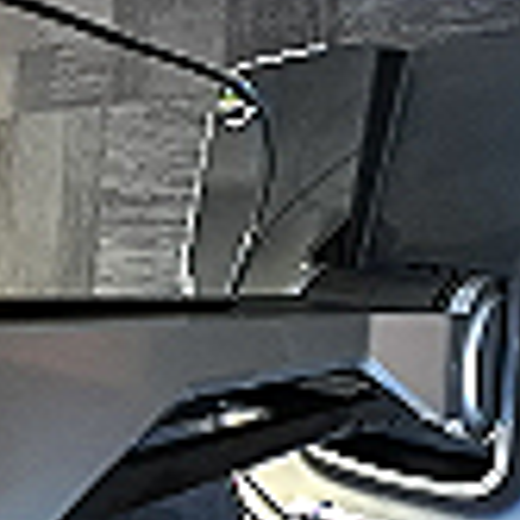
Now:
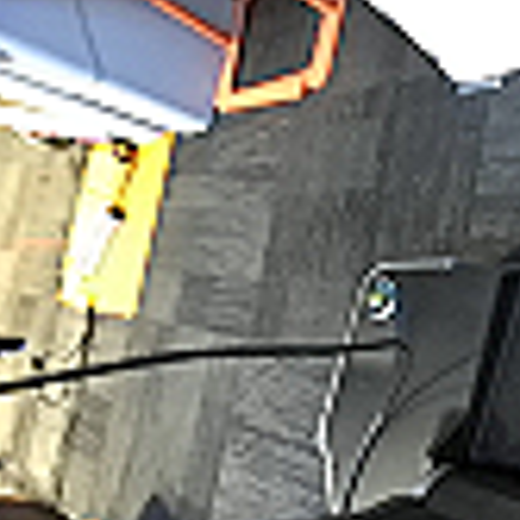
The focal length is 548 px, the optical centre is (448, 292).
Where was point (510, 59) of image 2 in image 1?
out of view
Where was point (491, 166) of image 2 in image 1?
out of view
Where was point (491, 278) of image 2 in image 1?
[367, 61]
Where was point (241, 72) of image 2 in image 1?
out of view
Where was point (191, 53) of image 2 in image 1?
out of view
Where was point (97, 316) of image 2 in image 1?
out of view
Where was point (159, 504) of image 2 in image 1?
hidden
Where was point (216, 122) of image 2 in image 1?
out of view
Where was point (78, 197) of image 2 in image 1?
out of view
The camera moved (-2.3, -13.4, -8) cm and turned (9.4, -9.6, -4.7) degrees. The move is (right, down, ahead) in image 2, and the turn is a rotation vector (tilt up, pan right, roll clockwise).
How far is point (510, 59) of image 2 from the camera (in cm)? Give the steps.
Match in image 1: out of view, so can't triangulate
Depth ≈ 101.0 cm
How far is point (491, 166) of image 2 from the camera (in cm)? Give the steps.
Match in image 1: out of view, so can't triangulate
Depth ≈ 103.4 cm
